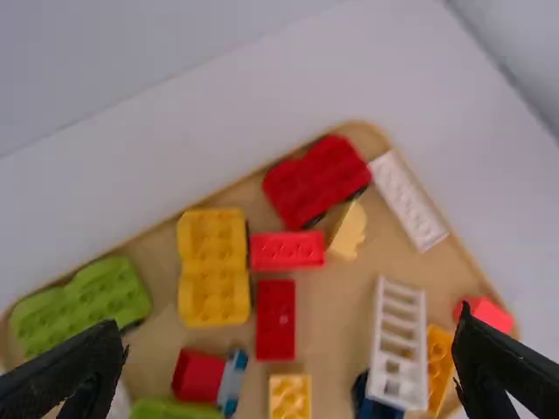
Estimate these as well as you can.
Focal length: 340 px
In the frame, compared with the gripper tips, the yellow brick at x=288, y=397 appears lower.
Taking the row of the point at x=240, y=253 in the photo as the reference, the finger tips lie below it.
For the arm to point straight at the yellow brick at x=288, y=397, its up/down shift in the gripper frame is 17 cm down.
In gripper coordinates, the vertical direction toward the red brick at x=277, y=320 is down.
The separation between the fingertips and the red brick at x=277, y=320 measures 19 cm.
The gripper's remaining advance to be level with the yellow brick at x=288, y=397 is 10 cm.
